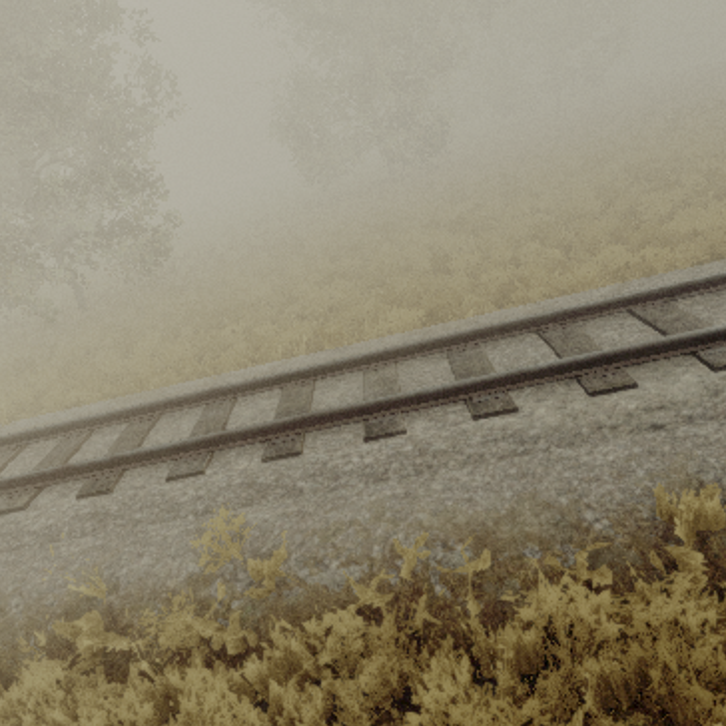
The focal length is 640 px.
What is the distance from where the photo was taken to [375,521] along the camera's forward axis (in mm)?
5379

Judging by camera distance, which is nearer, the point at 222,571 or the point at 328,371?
the point at 222,571

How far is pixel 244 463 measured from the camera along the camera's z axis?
6.59 meters

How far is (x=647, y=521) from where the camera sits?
193 inches

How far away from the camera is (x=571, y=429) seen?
5959mm

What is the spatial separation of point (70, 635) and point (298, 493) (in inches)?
91.4

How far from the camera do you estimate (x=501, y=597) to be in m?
4.40

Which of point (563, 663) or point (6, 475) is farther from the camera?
point (6, 475)

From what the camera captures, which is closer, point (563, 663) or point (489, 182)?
point (563, 663)

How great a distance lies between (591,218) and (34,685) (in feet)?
44.9

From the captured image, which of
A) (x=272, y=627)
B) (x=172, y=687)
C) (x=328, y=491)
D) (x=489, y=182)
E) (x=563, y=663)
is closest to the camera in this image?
(x=563, y=663)

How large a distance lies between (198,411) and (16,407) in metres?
6.03

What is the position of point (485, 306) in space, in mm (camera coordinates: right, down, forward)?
(1994, -921, 11100)

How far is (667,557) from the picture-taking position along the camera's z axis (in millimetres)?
4719

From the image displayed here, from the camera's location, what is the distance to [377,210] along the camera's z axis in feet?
85.1

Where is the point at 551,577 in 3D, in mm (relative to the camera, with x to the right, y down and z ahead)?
(1343, 1569, 4757)

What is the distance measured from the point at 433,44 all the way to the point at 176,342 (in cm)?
2230

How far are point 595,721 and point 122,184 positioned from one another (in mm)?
17662

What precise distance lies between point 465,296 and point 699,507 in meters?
7.47

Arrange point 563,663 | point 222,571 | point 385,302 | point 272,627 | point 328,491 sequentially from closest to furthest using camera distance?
1. point 563,663
2. point 272,627
3. point 222,571
4. point 328,491
5. point 385,302
